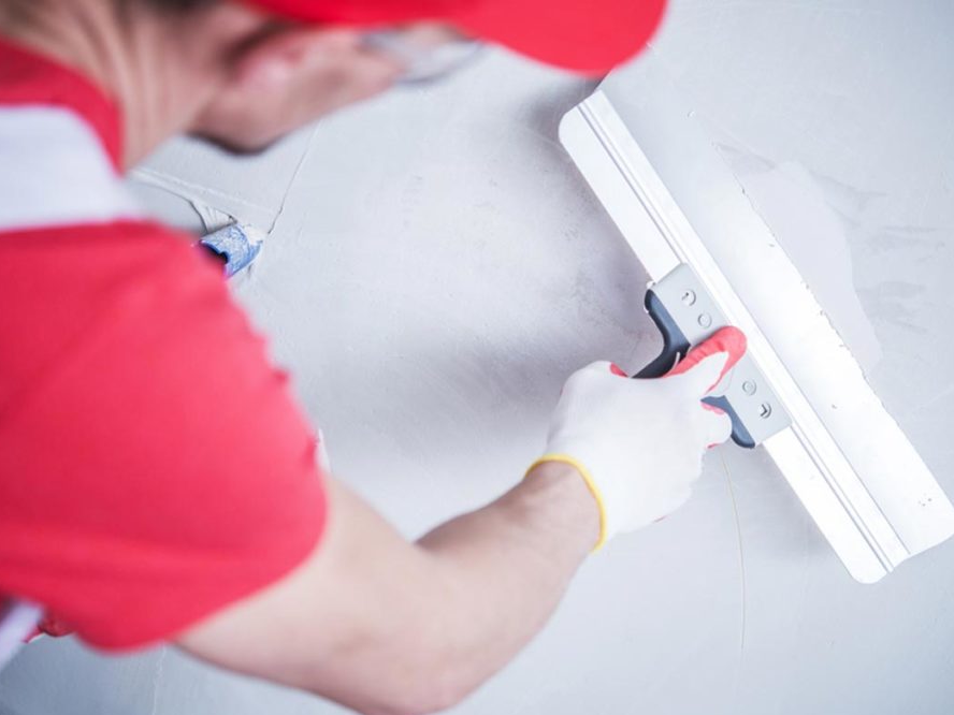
depth to point (x=346, y=334):
1.172 m
depth to the plastering trowel:
1.032 m
depth to the white work glove:
0.988 m
depth to point (x=640, y=78):
1.024 m
depth to point (x=504, y=456):
1.159 m
